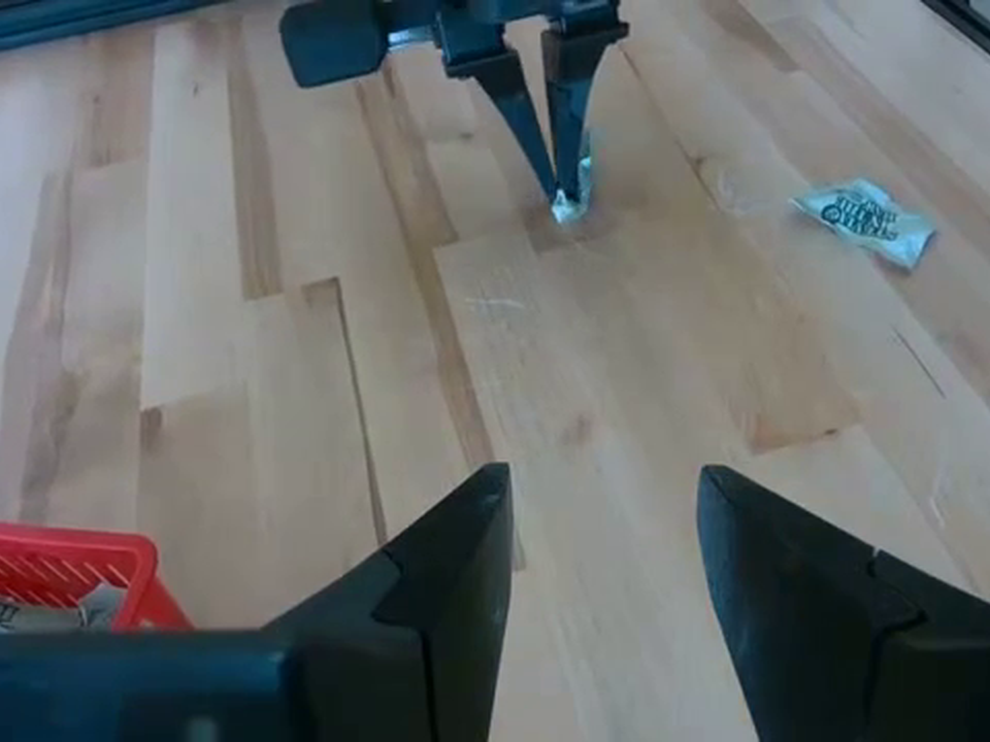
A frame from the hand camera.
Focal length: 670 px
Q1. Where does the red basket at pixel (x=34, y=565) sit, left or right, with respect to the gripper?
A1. Left.

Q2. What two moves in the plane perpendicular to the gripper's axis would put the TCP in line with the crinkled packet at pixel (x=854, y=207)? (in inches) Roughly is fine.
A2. Right: 5 inches and up: 1 inch.

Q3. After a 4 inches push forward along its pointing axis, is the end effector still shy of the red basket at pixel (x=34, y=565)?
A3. No.

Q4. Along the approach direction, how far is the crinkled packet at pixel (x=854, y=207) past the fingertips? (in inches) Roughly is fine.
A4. 8 inches.

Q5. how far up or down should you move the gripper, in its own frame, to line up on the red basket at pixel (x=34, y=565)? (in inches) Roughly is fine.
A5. Down: 2 inches.

